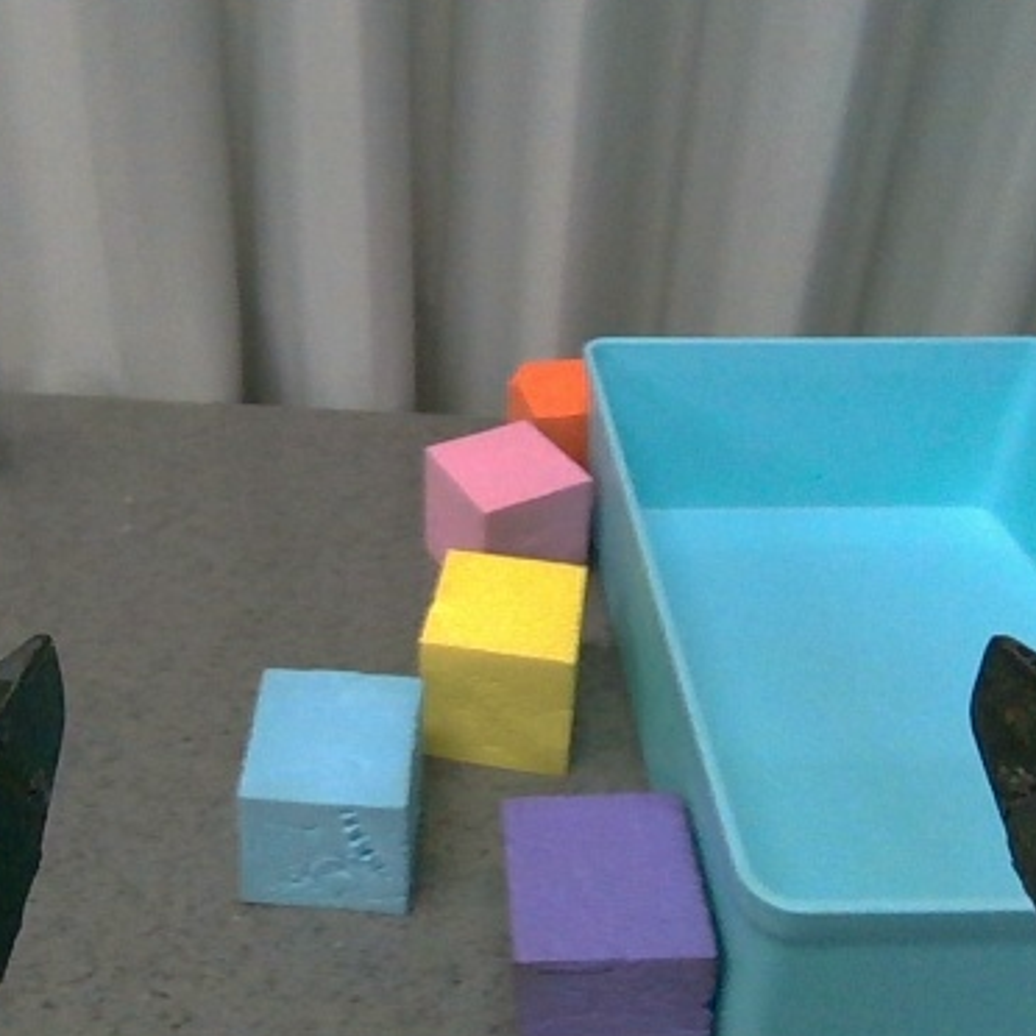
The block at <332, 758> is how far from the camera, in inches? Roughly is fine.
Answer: 15 in
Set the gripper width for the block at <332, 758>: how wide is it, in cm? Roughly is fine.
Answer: 6 cm
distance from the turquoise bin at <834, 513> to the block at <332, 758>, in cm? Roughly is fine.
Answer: 34 cm
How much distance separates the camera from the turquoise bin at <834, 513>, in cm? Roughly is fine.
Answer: 60 cm
